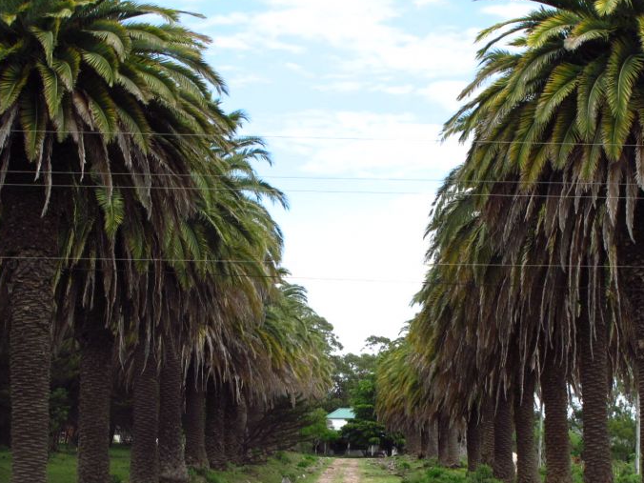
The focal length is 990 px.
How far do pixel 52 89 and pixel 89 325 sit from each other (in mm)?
7261

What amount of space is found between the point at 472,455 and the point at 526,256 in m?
33.7

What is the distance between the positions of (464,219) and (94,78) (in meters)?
10.5

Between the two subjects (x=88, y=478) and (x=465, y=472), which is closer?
(x=88, y=478)

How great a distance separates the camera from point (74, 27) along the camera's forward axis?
767 inches

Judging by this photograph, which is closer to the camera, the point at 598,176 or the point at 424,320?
the point at 598,176

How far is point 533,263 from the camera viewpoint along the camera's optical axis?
2238 cm

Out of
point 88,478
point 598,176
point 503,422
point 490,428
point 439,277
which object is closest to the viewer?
point 598,176

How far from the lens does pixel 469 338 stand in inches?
1162

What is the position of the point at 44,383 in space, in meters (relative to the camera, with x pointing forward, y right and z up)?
(18.90, -5.33, -2.73)

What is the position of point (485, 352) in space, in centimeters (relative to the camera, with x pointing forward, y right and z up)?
(3113, 515, -348)

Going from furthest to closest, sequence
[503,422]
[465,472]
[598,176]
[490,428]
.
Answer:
[465,472], [490,428], [503,422], [598,176]

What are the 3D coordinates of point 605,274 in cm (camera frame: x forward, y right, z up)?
(2273, 651, -77)

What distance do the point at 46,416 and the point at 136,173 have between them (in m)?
5.03

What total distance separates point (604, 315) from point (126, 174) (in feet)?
40.8

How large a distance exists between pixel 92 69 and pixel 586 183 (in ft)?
32.0

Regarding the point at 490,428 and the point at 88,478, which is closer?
the point at 88,478

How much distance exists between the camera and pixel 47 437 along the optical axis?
18845 millimetres

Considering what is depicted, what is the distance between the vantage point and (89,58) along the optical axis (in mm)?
18643

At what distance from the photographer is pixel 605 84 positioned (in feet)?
59.4

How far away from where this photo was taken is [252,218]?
1323 inches

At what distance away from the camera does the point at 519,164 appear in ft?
62.4

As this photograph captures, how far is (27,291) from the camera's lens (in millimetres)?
19060
